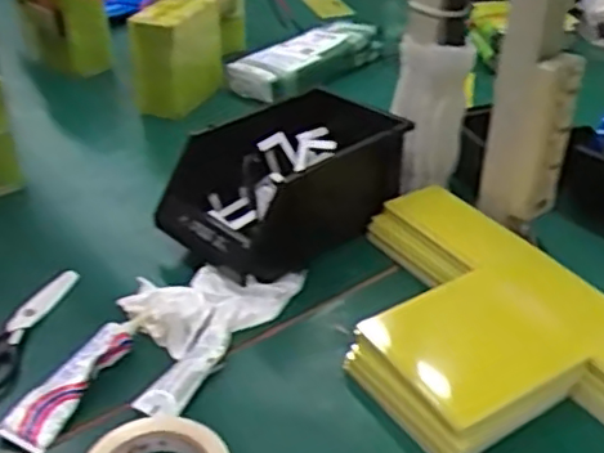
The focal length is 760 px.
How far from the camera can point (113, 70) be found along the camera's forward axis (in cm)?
110.0

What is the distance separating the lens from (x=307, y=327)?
724 millimetres

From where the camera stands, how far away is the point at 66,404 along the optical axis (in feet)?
1.997

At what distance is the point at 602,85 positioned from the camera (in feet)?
4.186

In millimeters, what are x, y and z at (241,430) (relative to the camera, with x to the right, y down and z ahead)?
(-49, 165, 611)

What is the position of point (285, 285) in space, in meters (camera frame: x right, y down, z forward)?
(-0.017, 0.059, 0.765)

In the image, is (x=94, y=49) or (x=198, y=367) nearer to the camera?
(x=198, y=367)

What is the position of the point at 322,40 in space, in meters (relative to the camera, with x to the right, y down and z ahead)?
(0.032, -0.294, 1.203)

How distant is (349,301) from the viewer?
0.760 m

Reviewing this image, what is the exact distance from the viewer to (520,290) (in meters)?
0.698

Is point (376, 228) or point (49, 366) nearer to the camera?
point (49, 366)

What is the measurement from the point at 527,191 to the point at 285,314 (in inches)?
11.16

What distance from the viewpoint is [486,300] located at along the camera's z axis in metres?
0.700

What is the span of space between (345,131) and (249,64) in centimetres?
26.5

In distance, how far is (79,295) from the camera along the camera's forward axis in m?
0.736

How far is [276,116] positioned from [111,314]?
0.936 ft

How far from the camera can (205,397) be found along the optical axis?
635mm

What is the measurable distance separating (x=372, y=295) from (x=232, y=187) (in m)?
0.194

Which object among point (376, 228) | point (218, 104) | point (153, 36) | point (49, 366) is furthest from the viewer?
point (218, 104)

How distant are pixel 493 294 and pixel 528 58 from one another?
23.2 centimetres

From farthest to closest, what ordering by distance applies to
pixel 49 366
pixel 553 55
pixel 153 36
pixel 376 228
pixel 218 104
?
pixel 218 104
pixel 153 36
pixel 376 228
pixel 553 55
pixel 49 366

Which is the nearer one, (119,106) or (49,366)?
(49,366)

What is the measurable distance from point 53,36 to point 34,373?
1.966ft
